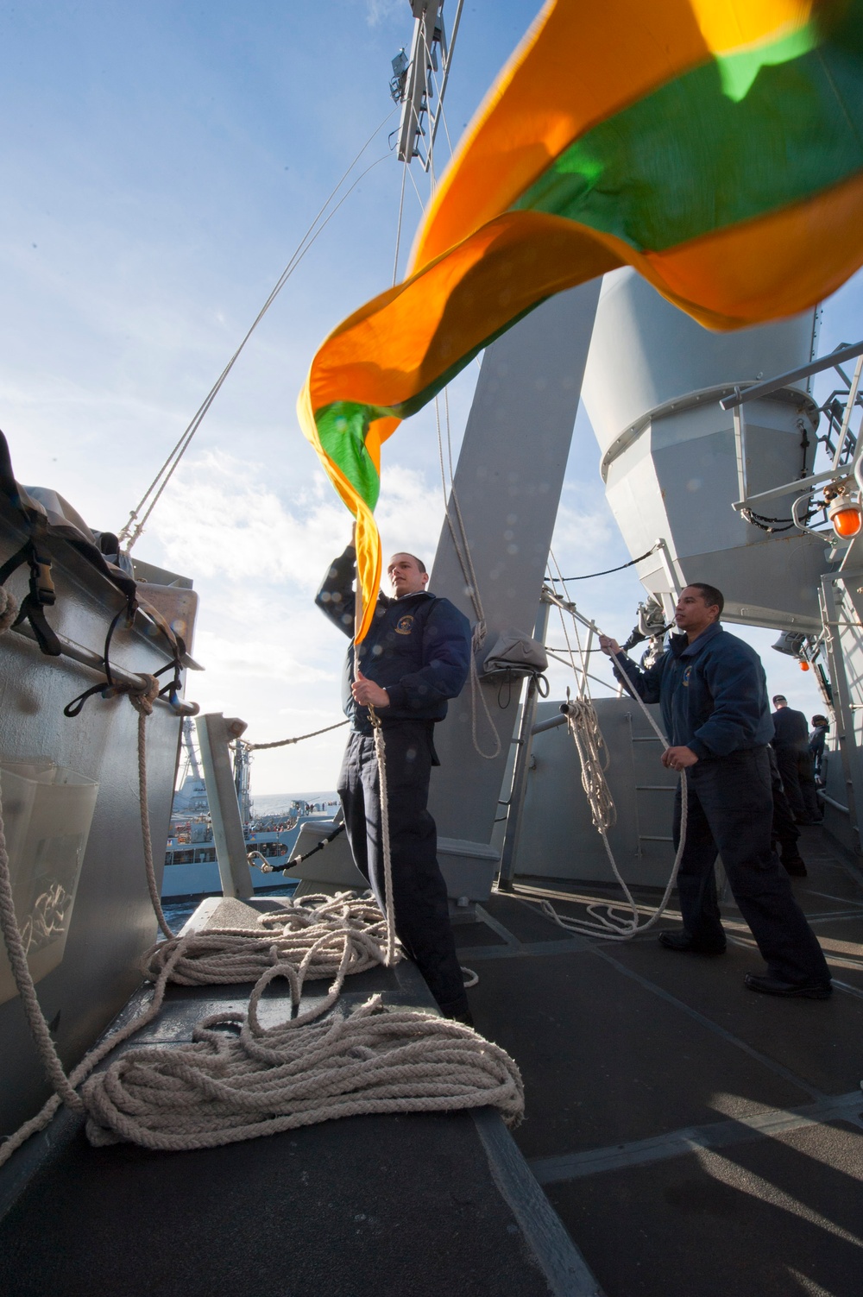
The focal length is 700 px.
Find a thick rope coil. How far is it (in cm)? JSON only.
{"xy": [299, 1079], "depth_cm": 152.4}
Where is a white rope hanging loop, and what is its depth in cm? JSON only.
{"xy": [605, 814], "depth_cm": 413.7}
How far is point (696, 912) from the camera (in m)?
3.066
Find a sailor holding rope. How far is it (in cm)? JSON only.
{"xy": [405, 716], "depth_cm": 254.7}
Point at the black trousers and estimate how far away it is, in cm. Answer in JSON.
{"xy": [404, 851], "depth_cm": 242.6}
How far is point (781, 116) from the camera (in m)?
1.768
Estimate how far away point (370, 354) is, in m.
2.084
